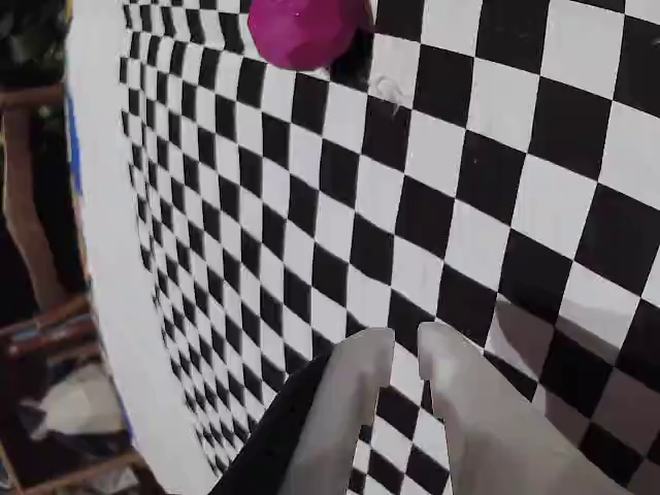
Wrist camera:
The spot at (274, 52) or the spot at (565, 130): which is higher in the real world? the spot at (274, 52)
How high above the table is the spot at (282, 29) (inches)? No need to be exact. 1 inch
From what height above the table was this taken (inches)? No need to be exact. 5 inches
